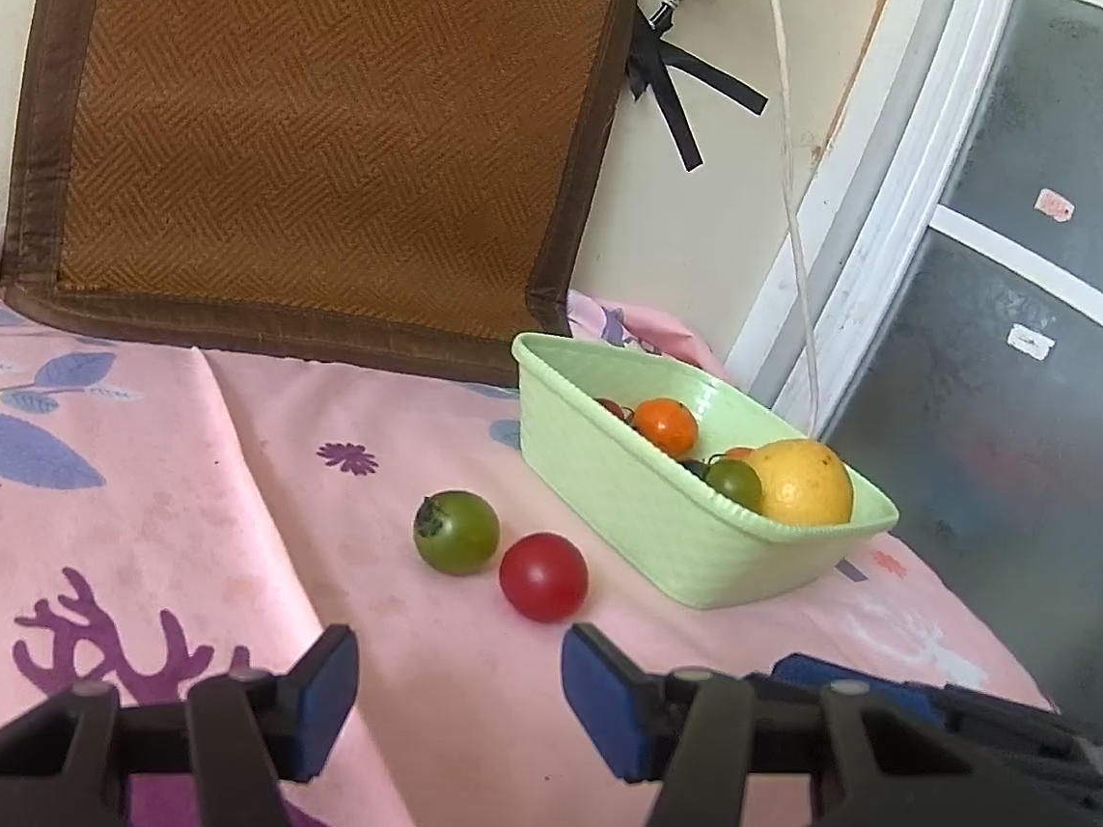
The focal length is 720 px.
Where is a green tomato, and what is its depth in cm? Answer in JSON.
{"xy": [455, 532], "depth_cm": 23.4}
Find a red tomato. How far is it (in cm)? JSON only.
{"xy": [542, 575], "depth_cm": 22.9}
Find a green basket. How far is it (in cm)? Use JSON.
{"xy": [647, 515], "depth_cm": 27.9}
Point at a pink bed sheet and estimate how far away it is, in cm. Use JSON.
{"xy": [164, 506], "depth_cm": 22.1}
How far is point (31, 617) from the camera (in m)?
0.16
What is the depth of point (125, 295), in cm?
34.3
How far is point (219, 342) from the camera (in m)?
0.36
